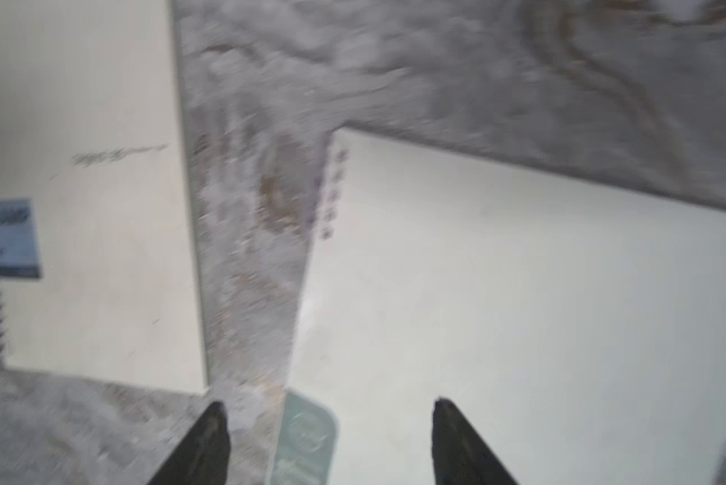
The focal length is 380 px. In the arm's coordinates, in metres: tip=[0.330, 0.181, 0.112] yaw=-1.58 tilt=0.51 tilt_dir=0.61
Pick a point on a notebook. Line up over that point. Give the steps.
Notebook: pixel (572, 306)
Where the gripper would land: (399, 304)
Gap right in the picture ≈ 0.078 m
Gap up in the picture ≈ 0.008 m
Picture right, in the arm's axes = (cos(yaw), sin(yaw)) = (cos(-1.58), sin(-1.58)) = (-0.009, -1.000)
Picture up, in the arm's axes = (-sin(yaw), cos(yaw)) = (1.000, -0.009)
Move = gap right × picture right + gap up × picture up = 0.078 × (-0.009, -1.000) + 0.008 × (1.000, -0.009) = (0.007, -0.078) m
Target = tip + move = (0.330, 0.181) + (0.007, -0.078) = (0.337, 0.103) m
Distance to move = √(0.007² + (-0.078)²) = 0.078 m
Lined up already (within 0.02 m)? 0.078 ≥ 0.02, so no
